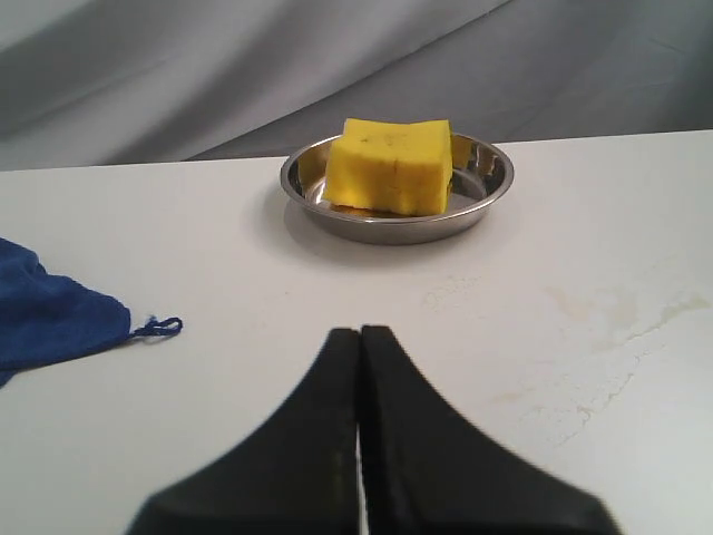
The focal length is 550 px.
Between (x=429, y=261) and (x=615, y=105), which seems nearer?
(x=429, y=261)

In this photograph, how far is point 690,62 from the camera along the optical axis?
113.3 centimetres

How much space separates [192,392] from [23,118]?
0.993 metres

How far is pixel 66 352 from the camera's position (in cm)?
39.5

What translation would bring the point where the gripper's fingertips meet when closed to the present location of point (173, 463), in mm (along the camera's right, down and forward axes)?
(-105, 94, 197)

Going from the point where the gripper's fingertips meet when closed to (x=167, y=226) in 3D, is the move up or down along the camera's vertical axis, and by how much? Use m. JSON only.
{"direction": "up", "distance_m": 0.047}

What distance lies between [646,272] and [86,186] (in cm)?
59.4

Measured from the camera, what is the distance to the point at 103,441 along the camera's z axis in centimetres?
33.2

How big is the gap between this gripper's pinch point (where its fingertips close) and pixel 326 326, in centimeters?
29.4

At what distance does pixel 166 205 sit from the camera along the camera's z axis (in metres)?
0.596

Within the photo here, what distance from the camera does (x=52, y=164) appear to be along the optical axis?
1166 millimetres

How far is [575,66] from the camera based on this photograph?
1.131 meters

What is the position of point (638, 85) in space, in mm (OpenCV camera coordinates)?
(596, -329, 1161)

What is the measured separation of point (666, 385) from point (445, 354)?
13.8 cm

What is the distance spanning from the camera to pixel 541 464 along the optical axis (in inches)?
12.01

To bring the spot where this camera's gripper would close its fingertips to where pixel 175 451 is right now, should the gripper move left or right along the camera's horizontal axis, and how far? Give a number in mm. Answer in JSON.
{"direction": "left", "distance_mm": 106}

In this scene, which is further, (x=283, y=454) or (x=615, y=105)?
(x=615, y=105)

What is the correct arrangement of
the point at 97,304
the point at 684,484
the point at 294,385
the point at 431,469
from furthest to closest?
the point at 97,304 → the point at 294,385 → the point at 684,484 → the point at 431,469

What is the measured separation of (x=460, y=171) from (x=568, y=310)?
0.831 ft

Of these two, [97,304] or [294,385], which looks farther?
[97,304]

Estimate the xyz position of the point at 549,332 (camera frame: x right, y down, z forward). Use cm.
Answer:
(14.0, 6.5, 39.4)

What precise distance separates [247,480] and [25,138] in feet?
4.214

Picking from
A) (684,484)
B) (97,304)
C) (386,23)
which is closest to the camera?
(684,484)

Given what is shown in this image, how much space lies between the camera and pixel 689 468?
0.298m

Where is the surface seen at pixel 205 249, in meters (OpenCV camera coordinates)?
(-0.140, 0.007, 0.515)

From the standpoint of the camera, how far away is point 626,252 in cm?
47.6
